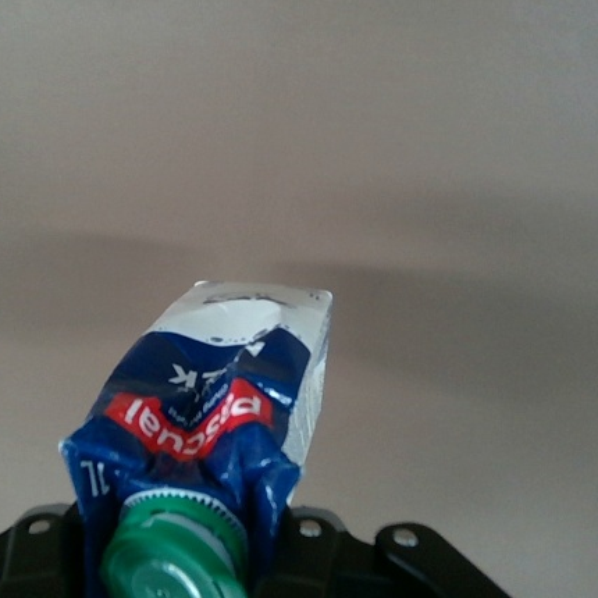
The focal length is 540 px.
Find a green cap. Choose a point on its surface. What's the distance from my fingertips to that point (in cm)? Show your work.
Where the fingertips would meet: pixel (193, 484), depth ~ 16.4 cm
Green cap: pixel (174, 561), depth ~ 10.5 cm
Forward = object depth - fingertip depth = 10.5 - 16.4 = -5.9 cm
Right of the fingertips ~ 0.0 cm
Down from the fingertips ~ -0.6 cm
Distance = sqrt(forward**2 + right**2 + down**2) = sqrt((-5.9)**2 + 0.0**2 + (-0.6)**2) = 5.9 cm
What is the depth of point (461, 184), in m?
0.406
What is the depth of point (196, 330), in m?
0.167
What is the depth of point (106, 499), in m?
0.121
